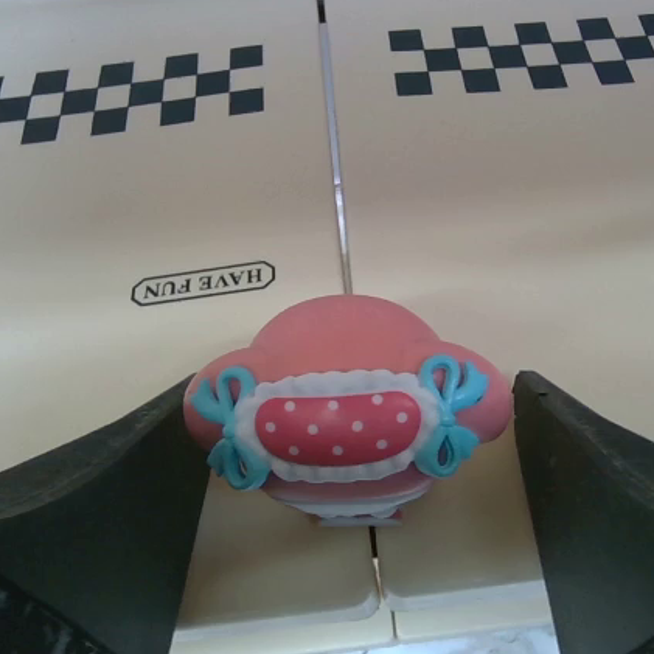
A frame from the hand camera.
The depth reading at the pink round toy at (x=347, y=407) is 9.1 cm.
